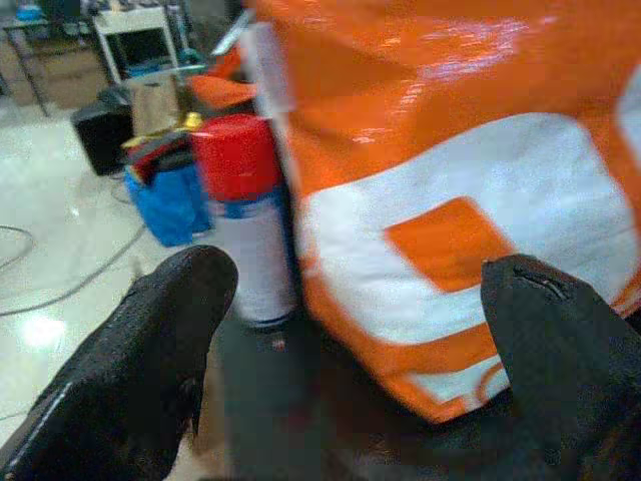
Operator: is point (465, 106) further away than 12 cm from cam
Robot: yes
Operator: how far away is point (627, 122) from the camera in this shot
(in centimetres)
Robot: 21.7
Operator: So how far away from us is point (351, 463) in this picture? (in centimetres)
Robot: 29.3
Operator: Please report the distance between the lens and point (213, 289). (in centimetres)
Robot: 9.0
Operator: Point (545, 211) — depth? (in centimetres)
Robot: 23.1
Operator: Given 4 cm, is point (522, 395) nearer the camera than that?
Robot: no
